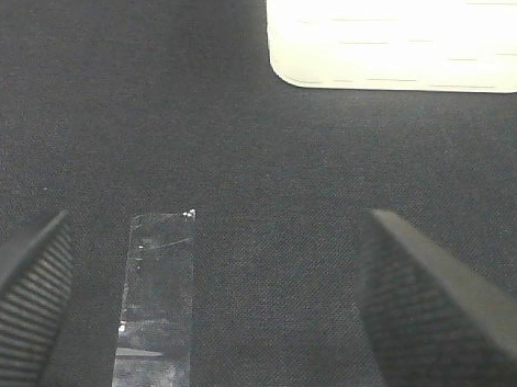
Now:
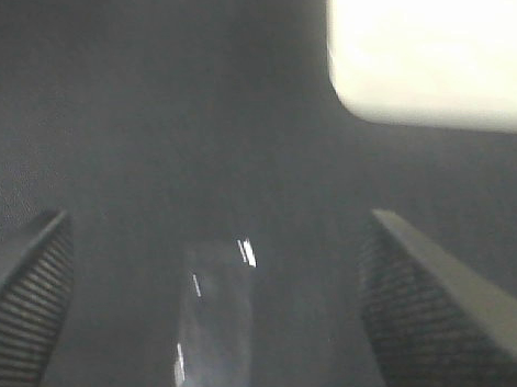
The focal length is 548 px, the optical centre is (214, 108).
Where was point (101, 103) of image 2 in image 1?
[42, 86]
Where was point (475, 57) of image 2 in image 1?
[393, 21]
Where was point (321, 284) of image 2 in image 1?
[260, 242]
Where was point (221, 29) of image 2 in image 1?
[160, 13]
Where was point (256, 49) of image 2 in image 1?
[195, 31]
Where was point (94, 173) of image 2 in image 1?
[35, 152]
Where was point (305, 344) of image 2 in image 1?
[246, 298]
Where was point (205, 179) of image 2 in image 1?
[147, 152]
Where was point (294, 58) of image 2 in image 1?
[232, 38]
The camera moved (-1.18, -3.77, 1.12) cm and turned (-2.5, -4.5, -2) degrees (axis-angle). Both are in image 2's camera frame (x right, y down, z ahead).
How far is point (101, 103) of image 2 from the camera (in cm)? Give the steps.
Match in image 1: (42, 86)
Lens distortion: small
With the camera's turn undone = (42, 86) rotated by (2.5, 4.5, 2) degrees = (89, 58)
Disparity in y = 58 - 103 = -45 px
Pixels from centre = 58 - 108 = -50 px
Depth = (focal length × move down - pixels from centre × move ahead) / disparity = (548 × (-3.77) - (-50) × 1.12) / (-45) = (-2065.96 - (-56)) / (-45) = -2009.96 / (-45) = 44.7 cm
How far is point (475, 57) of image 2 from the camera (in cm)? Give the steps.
Match in image 1: (393, 21)
Lens distortion: small
With the camera's turn undone = (393, 21) rotated by (2.5, 4.5, 2) degrees = (447, 1)
Disparity in y = 1 - 57 = -56 px
Pixels from centre = 1 - 108 = -107 px
Depth = (focal length × move down - pixels from centre × move ahead) / disparity = (548 × (-3.77) - (-107) × 1.12) / (-56) = (-2065.96 - (-119.84)) / (-56) = -1946.12 / (-56) = 34.8 cm
